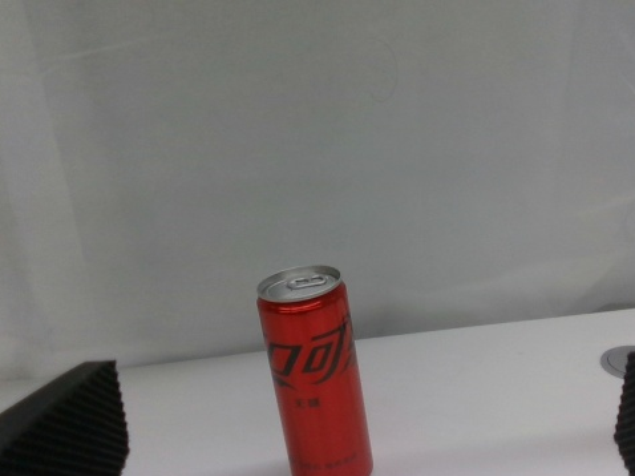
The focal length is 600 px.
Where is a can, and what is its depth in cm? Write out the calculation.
Pixel: (303, 303)
Endpoints: (273, 381), (357, 368)
Size in pixels = √((357 - 273)² + (381 - 368)²) = 85 px
Physical size ≈ 5.3 cm
Depth = focal length · physical size / size in pixels = 600 · 5.3 / 85 = 37.4 cm
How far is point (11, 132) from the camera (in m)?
0.55
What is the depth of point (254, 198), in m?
0.59
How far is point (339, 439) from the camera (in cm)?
37.8
